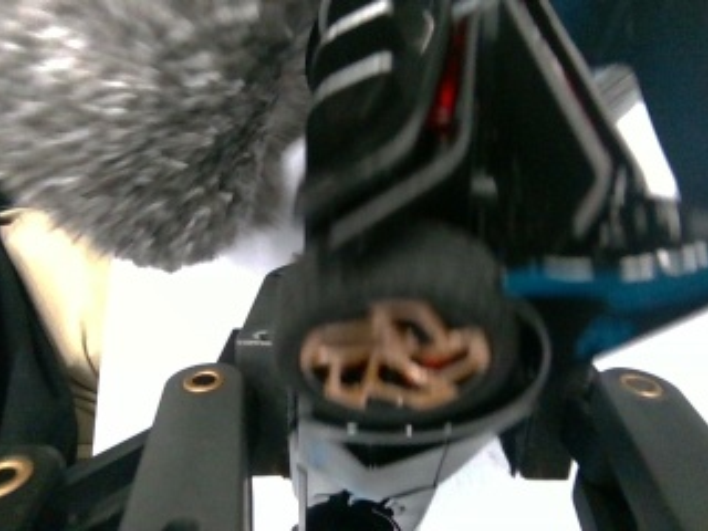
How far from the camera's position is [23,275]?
0.286m

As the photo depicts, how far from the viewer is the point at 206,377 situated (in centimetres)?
7.0

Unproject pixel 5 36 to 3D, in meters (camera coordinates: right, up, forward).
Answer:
(-0.050, 0.033, 0.068)

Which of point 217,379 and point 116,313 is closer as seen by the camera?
point 217,379

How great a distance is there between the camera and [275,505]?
14.9 centimetres

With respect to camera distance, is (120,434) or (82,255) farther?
(82,255)

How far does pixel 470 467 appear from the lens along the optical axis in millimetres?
159

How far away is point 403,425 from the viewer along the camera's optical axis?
66 mm

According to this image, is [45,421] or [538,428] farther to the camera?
[45,421]

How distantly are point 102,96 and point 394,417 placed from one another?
0.202 ft

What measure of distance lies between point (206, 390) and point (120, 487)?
0.62 inches

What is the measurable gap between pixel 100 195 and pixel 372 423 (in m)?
0.054

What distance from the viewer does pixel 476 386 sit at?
0.208ft

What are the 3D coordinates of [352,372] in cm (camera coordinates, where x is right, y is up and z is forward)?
(0.0, -1.4, 6.3)

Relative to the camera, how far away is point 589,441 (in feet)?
0.216

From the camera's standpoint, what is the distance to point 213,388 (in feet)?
0.219

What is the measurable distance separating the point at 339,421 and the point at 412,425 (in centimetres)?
1.0
